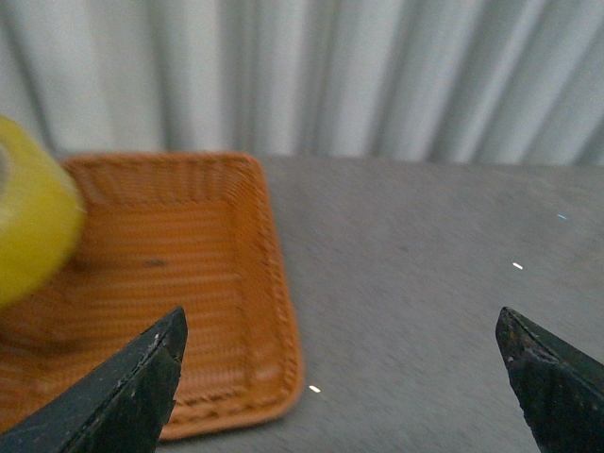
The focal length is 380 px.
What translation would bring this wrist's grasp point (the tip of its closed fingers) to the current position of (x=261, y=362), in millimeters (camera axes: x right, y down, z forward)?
(-43, 93, 229)

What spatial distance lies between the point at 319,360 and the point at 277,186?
0.924ft

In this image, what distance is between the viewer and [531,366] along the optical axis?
3.35 inches

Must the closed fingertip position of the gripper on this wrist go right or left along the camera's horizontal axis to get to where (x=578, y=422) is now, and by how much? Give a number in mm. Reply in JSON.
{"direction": "right", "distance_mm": 47}

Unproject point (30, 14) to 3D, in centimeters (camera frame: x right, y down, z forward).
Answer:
(-32.8, -26.1, 45.0)

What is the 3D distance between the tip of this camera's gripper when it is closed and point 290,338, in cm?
23.5

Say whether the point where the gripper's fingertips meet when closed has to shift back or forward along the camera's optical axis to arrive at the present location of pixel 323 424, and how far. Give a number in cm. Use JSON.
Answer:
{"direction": "forward", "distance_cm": 21.4}

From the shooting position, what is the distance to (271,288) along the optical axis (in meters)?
0.355

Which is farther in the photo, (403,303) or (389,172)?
(389,172)

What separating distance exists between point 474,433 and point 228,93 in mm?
553

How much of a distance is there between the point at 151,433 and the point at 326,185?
52.5 cm

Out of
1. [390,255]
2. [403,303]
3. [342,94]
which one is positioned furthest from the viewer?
[342,94]

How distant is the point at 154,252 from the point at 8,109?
35.3 cm

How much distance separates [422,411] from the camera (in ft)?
1.107

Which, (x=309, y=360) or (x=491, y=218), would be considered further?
(x=491, y=218)

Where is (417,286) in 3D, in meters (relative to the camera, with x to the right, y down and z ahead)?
(0.140, 0.067, 0.456)

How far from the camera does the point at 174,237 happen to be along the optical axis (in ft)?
1.395

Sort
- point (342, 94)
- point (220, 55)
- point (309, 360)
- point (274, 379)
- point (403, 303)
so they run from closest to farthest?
point (274, 379) → point (309, 360) → point (403, 303) → point (220, 55) → point (342, 94)

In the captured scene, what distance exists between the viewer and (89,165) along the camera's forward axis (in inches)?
17.57

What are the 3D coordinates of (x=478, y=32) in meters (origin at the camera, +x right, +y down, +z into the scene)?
(0.266, -0.301, 0.565)

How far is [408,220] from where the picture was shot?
555mm

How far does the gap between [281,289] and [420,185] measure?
390 millimetres

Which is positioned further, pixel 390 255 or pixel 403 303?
pixel 390 255

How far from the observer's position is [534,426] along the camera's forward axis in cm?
8.5

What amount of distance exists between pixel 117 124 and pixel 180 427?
0.465 meters

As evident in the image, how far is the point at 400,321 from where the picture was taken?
0.412 metres

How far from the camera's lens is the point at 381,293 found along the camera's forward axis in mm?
438
